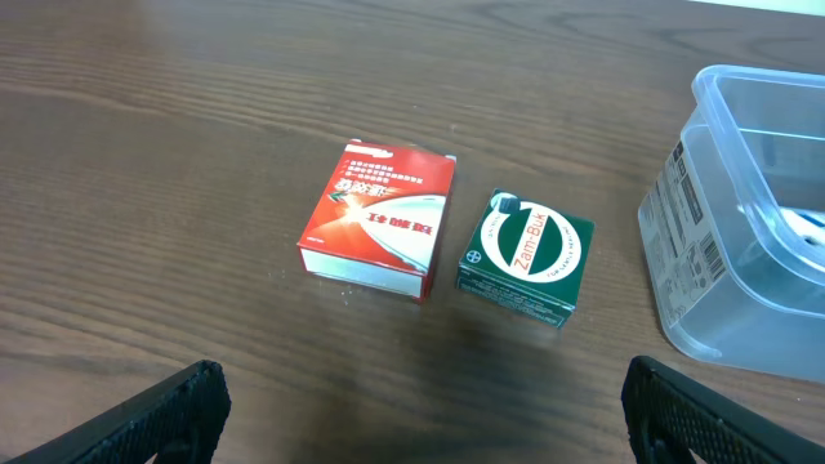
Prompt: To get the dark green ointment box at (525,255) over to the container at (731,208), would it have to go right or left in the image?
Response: Right

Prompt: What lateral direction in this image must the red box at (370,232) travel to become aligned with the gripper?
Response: Right

